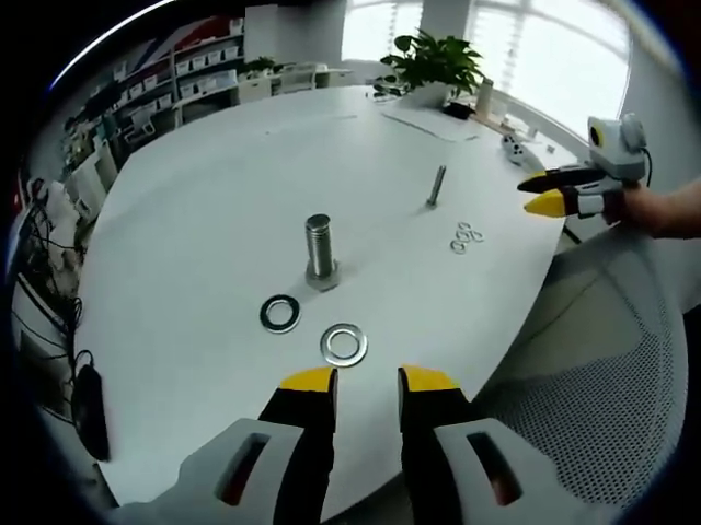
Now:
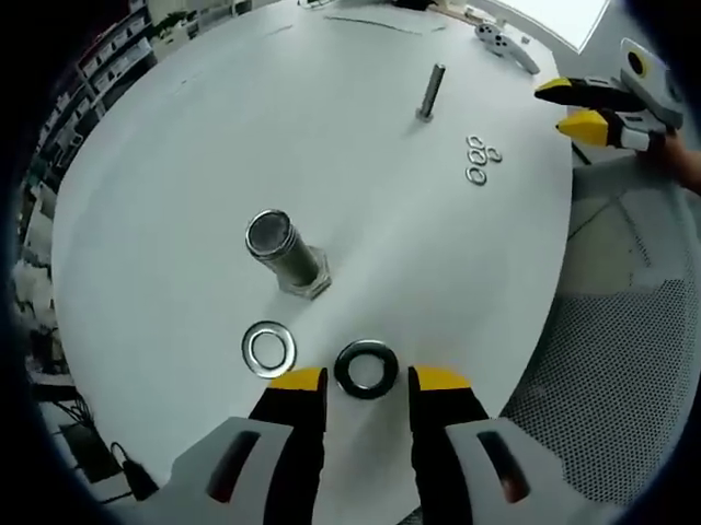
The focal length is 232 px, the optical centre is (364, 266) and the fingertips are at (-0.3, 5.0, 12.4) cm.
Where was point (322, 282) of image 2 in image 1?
[332, 281]
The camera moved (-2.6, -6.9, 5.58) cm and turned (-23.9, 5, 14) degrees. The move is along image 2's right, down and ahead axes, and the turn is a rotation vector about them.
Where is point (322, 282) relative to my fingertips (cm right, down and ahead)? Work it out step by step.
In image 1: (332, 281)
Lens distortion: small
Without the rotation = (332, 281) rotated by (23.9, -5, -14) degrees = (301, 192)
Shift in y = 192 − 282 = -90 px
Pixels from centre = 192 − 266 = -74 px
Depth = (focal length × move down − pixels from centre × move ahead) ÷ shift = (232 × (-6.9) − (-74) × 5.58) ÷ (-90) = (-1600.8 − (-412.92)) ÷ (-90) = -1187.88 ÷ (-90) = 13.2 cm
Right of the camera = (x − centre x) × depth ÷ focal length = (322 − 364) × 13.2 ÷ 232 = -2.4 cm
Down from the camera = (y − centre y) × depth ÷ focal length = (282 − 266) × 13.2 ÷ 232 = 0.9 cm
Offset = (right, down, depth) − fingertips = (-2.4, 0.9, 13.2) − (-0.3, 5.0, 12.4) = (-2.1, -4.1, 0.8) cm
Is that point where the fingertips would close? no
